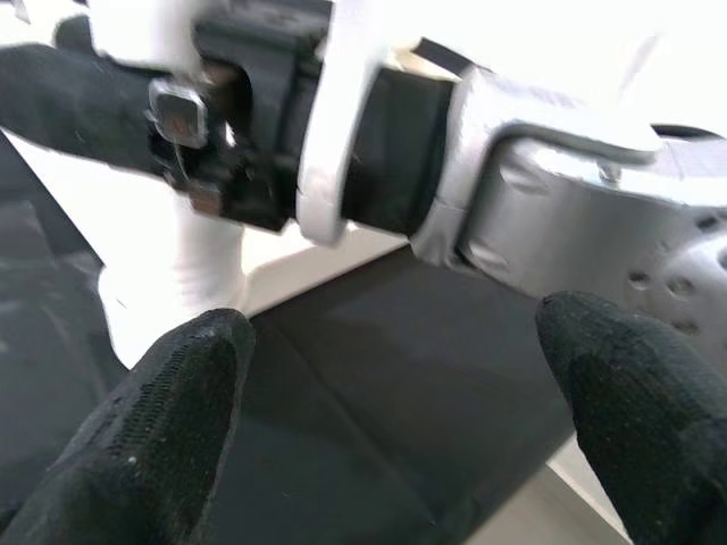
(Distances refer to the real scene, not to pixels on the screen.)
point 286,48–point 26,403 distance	21.2 centimeters
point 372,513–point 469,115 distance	18.9 centimeters
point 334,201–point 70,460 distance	7.2 centimeters
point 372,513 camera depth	21.8 centimeters
